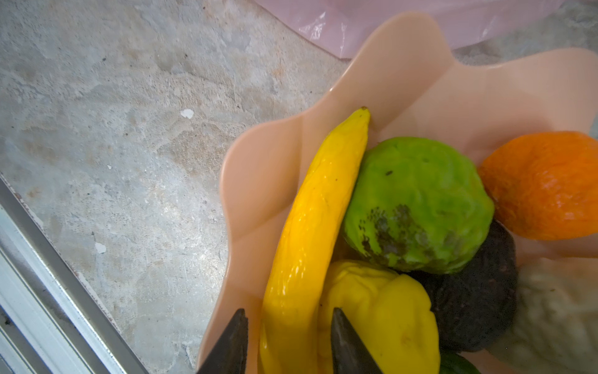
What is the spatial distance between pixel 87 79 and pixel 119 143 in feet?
0.161

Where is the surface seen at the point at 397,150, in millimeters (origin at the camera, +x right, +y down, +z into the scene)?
(56, -24, 108)

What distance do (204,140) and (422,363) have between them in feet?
0.586

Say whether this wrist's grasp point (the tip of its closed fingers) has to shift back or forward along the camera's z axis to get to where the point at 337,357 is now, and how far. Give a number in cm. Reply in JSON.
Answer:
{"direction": "back", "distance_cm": 1.7}

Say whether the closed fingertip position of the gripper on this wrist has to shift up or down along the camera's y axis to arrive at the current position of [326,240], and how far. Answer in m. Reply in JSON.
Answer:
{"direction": "up", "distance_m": 0.034}

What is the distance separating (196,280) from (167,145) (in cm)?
9.6

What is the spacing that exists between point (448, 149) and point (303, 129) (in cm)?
7.3

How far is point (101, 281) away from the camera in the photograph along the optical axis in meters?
0.154

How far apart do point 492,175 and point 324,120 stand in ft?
0.348

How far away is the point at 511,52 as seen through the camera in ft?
0.566

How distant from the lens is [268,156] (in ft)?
0.333

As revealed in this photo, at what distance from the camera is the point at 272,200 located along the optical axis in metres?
0.115

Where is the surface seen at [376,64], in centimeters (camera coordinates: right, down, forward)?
(4.4, -6.4, 10.5)

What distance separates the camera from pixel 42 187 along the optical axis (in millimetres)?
151

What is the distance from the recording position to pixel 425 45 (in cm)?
10.4

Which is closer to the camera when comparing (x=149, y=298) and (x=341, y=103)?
(x=341, y=103)

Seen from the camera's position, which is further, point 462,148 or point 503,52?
point 503,52

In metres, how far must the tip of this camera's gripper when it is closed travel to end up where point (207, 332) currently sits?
0.038

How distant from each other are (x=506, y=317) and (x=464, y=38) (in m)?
0.193

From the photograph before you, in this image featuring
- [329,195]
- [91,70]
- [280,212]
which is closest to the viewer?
[329,195]

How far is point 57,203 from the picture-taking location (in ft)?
0.497

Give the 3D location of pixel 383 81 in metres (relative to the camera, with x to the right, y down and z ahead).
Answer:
(0.051, -0.059, 0.112)

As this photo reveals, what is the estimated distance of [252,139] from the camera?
9.3cm

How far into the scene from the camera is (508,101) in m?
0.120

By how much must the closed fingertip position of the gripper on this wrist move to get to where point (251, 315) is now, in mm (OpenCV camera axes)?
(-19, 6, 17)

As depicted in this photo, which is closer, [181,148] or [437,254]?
[437,254]

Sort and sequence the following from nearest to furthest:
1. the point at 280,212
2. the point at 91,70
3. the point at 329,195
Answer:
the point at 329,195, the point at 280,212, the point at 91,70
